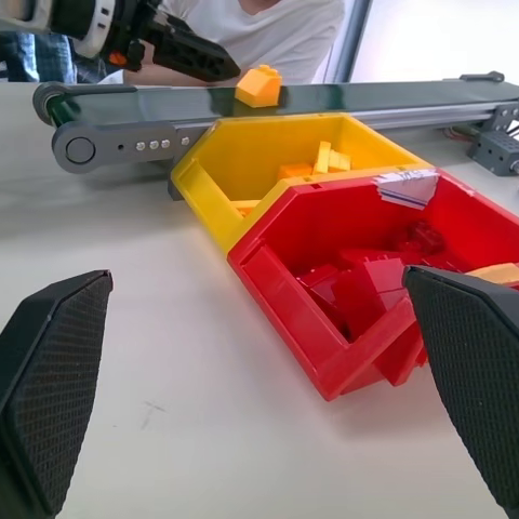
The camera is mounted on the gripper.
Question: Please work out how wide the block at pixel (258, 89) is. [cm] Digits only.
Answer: 4.3

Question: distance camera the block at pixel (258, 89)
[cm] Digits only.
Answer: 41.3

